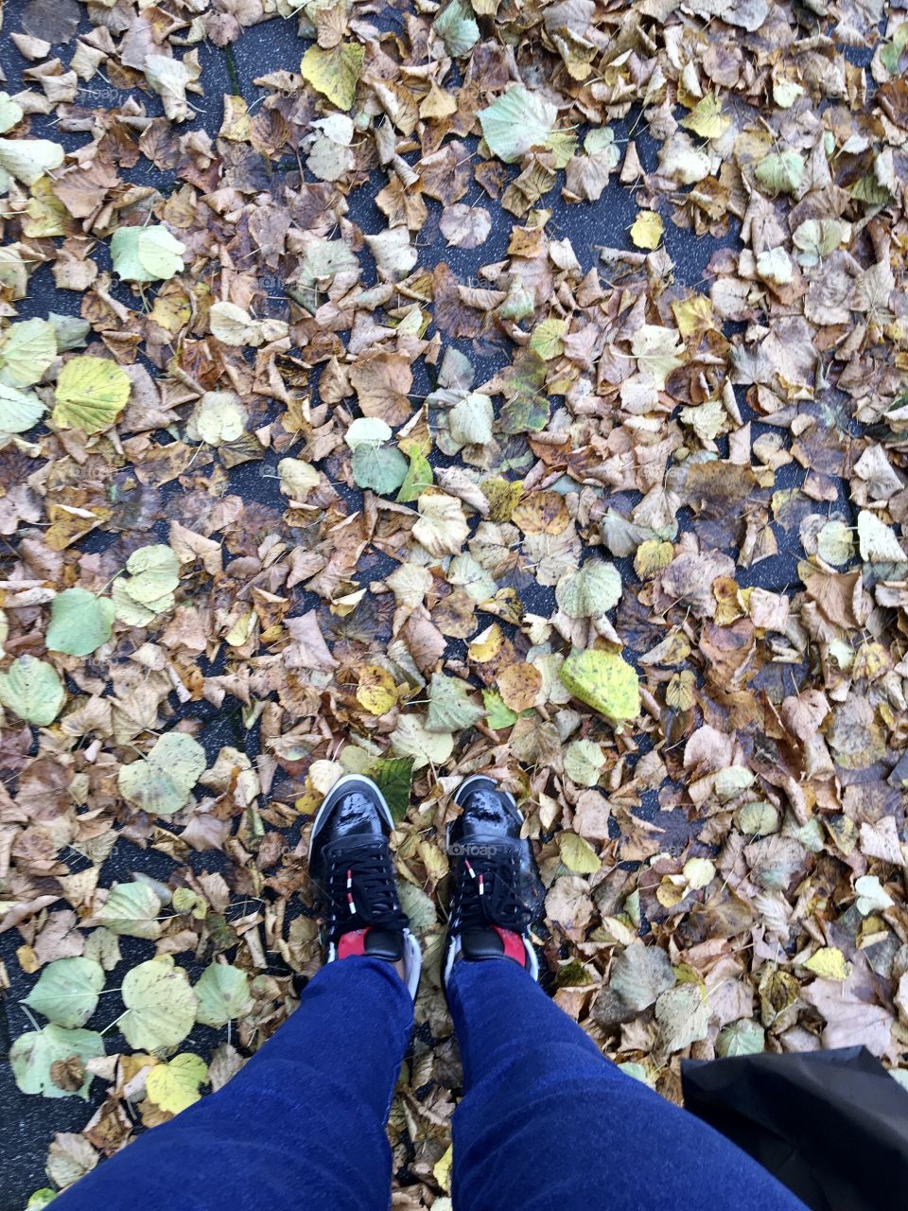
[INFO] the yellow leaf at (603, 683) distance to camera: 39.0 in
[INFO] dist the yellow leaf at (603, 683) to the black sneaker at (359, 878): 13.2 in
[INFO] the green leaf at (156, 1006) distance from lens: 36.5 in
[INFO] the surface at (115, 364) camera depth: 37.6 in
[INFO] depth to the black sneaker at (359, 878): 37.1 in
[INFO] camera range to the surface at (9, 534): 36.9 in
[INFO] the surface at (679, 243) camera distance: 41.5 in
